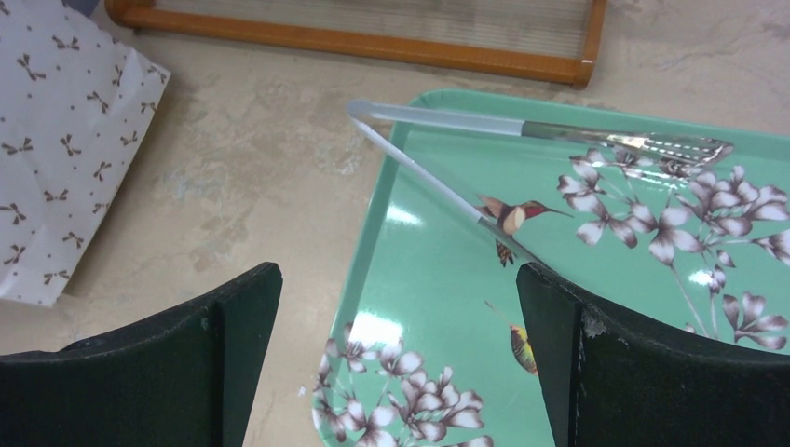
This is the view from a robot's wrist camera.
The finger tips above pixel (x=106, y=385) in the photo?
Yes.
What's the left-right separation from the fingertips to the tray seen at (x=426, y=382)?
Relative to the jaws, the side-to-side position of the tray seen at (x=426, y=382) is 1.9 cm right.
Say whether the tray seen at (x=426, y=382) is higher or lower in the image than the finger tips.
The tray seen at (x=426, y=382) is lower in the image.
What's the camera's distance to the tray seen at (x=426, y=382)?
The camera sees the tray seen at (x=426, y=382) at a depth of 30.2 cm.
